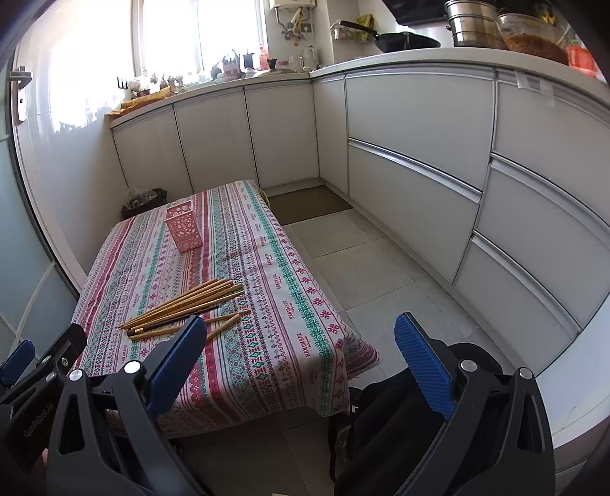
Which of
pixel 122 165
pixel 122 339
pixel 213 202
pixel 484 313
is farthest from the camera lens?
pixel 122 165

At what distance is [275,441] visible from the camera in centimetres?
42.9

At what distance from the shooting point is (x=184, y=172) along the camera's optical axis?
1185mm

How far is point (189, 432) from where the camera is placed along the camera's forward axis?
0.880 feet

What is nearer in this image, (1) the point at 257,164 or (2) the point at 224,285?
(2) the point at 224,285

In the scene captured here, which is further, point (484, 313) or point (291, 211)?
point (291, 211)

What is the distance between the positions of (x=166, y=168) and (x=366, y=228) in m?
1.15

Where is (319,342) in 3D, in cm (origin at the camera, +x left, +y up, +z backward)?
(-2.5, -12.5, -30.9)

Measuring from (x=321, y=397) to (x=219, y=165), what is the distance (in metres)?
1.28

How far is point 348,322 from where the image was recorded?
69.7 cm

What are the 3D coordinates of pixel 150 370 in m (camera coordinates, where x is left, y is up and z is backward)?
(0.055, -0.043, -0.065)

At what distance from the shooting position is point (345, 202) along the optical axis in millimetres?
1340

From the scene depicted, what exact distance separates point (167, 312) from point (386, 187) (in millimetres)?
851

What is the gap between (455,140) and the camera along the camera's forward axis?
475mm

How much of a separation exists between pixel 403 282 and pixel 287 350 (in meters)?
0.64

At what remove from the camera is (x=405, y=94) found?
1.865 feet

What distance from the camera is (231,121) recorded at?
1.12 m
